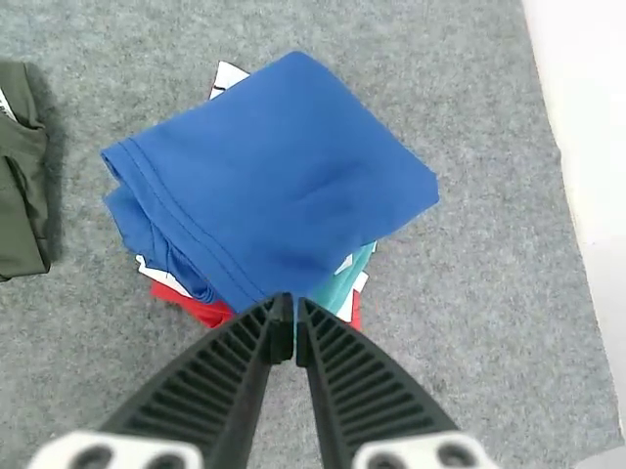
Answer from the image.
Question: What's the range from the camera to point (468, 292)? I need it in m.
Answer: ~0.397m

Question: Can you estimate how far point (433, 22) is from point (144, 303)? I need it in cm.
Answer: ~36.8cm

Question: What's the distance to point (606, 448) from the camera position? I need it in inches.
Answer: ~16.6in

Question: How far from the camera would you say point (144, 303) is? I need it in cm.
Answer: ~30.1cm

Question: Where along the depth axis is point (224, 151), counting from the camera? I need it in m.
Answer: ~0.271m

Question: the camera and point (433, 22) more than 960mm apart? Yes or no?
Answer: no

